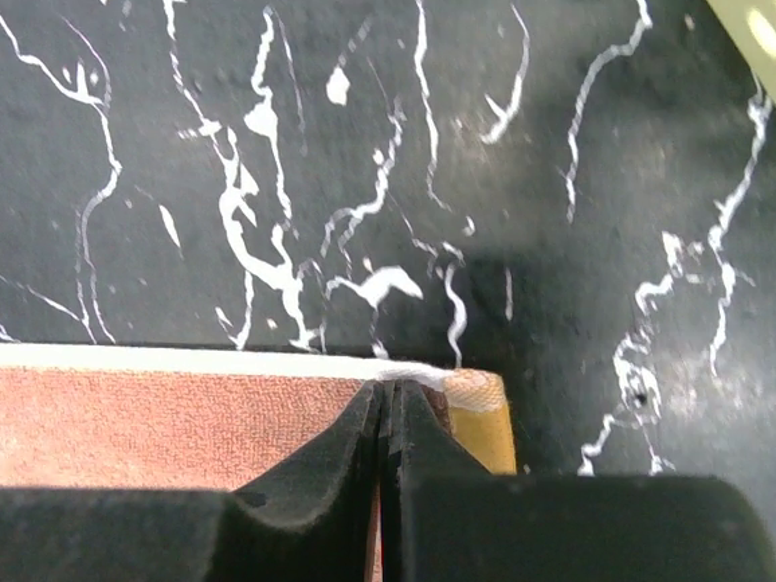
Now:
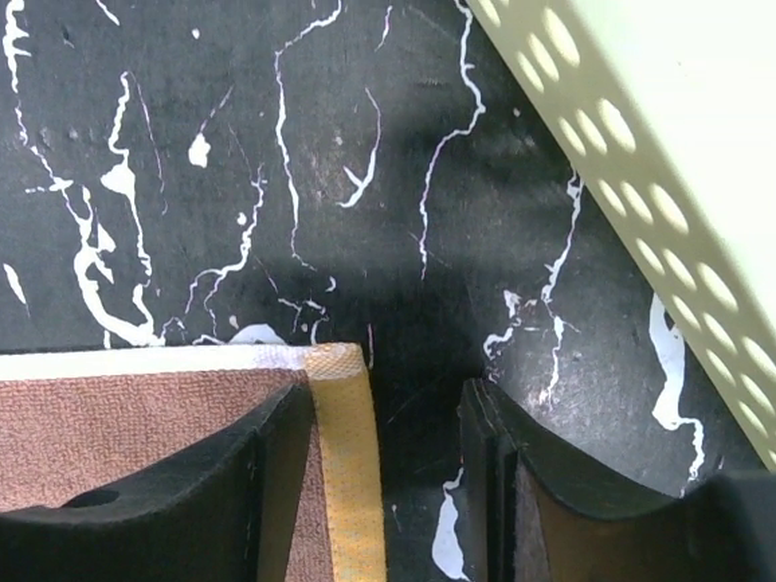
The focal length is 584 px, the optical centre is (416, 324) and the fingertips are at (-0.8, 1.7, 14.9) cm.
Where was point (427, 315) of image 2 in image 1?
[572, 260]
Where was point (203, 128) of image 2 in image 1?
[342, 62]
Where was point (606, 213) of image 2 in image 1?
out of view
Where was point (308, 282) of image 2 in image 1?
[444, 225]
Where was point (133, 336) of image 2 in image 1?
[272, 278]
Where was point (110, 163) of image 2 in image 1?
[253, 103]
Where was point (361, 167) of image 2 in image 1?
[505, 95]
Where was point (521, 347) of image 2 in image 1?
[681, 300]
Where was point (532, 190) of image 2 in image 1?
[703, 115]
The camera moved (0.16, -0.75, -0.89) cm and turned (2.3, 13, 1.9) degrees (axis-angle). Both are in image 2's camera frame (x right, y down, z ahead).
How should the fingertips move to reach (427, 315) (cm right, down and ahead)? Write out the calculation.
In image 1: (572, 260)
Lens distortion: small
With the camera's turn undone = (572, 260) rotated by (-2.3, -13, -1.9) degrees = (434, 283)
Shift in y = 283 - 315 = -32 px
Pixels from centre = 283 - 324 = -41 px
Depth = (focal length * move down - pixels from centre * move ahead) / shift = (584 * (-0.75) - (-41) * (-0.89)) / (-32) = (-438 - 36.49) / (-32) = -474.49 / (-32) = 14.8 cm
Right of the camera = (x - centre x) * depth / focal length = (427 - 416) * 14.8 / 584 = 0.3 cm
Down from the camera = (y - centre y) * depth / focal length = (315 - 324) * 14.8 / 584 = -0.2 cm
Offset = (right, down, depth) - fingertips = (0.3, -0.2, 14.8) - (-0.8, 1.7, 14.9) = (1.1, -1.9, -0.1) cm
Between the fingers? maybe
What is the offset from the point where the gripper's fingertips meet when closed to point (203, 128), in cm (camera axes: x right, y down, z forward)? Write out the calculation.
In image 1: (342, 62)
Lens distortion: small
With the camera's turn undone = (342, 62) rotated by (-2.3, -13, -1.9) degrees = (195, 80)
Shift in y = 80 - 128 = -48 px
Pixels from centre = 80 - 324 = -244 px
Depth = (focal length * move down - pixels from centre * move ahead) / shift = (584 * (-0.75) - (-244) * (-0.89)) / (-48) = (-438 - 217.16) / (-48) = -655.16 / (-48) = 13.6 cm
Right of the camera = (x - centre x) * depth / focal length = (203 - 416) * 13.6 / 584 = -5.0 cm
Down from the camera = (y - centre y) * depth / focal length = (128 - 324) * 13.6 / 584 = -4.6 cm
Offset = (right, down, depth) - fingertips = (-5.0, -4.6, 13.6) - (-0.8, 1.7, 14.9) = (-4.2, -6.3, -1.3) cm
Between the fingers? no
